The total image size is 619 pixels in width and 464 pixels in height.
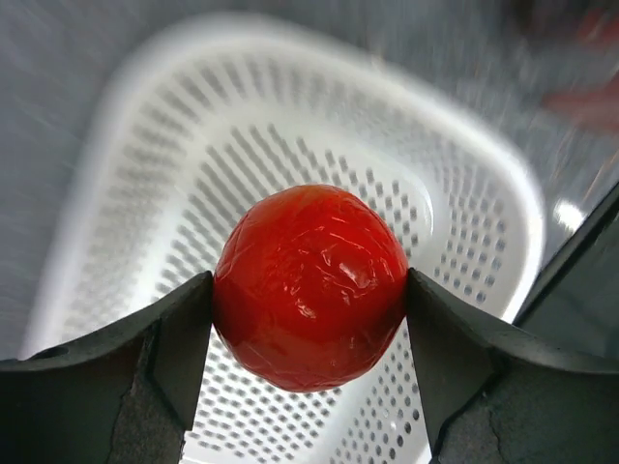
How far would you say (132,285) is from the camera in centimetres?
26.9

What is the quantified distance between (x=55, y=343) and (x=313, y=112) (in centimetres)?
20.1

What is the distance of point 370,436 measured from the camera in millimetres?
287

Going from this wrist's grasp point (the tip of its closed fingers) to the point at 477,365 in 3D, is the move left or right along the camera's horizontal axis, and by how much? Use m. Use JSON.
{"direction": "right", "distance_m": 0.036}

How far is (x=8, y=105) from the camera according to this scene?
0.243 metres

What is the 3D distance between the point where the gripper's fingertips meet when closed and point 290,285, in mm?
35

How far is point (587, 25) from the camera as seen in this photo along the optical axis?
258 mm

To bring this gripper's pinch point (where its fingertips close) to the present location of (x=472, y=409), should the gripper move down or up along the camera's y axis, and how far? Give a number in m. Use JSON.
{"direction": "down", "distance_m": 0.021}

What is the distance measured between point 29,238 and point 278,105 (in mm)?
200

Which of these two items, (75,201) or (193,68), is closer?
(193,68)

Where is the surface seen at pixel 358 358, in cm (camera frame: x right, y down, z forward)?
(1.4, 4.1, 12.4)

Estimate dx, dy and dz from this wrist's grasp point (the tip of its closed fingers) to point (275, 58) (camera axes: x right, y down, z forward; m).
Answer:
(-0.017, -0.102, 0.031)

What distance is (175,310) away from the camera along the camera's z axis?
4.06 inches

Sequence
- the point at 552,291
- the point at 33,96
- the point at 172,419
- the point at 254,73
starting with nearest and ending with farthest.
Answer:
1. the point at 172,419
2. the point at 254,73
3. the point at 33,96
4. the point at 552,291

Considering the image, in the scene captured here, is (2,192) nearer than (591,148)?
Yes

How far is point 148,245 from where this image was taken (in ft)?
0.865

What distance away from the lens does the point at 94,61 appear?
240 millimetres

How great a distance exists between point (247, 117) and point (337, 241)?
0.162 meters

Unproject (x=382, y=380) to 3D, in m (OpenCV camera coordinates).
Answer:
(0.053, 0.116, 0.297)

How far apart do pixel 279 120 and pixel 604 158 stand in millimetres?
247

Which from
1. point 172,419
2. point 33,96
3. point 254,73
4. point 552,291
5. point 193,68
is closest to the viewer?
point 172,419

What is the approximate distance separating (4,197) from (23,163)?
2.9 centimetres

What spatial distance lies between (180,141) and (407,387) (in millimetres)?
228

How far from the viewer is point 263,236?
0.397ft

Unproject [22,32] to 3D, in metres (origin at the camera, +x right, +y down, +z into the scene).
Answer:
(-0.181, -0.124, 0.232)

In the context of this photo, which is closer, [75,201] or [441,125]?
[441,125]

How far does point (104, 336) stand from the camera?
0.085 meters
